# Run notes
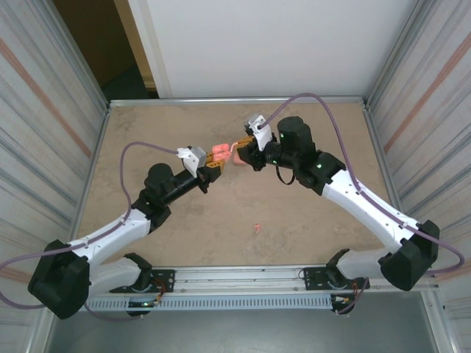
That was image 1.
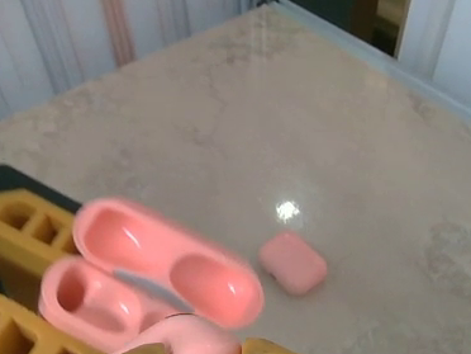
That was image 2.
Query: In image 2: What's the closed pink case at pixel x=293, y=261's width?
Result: 59 millimetres.
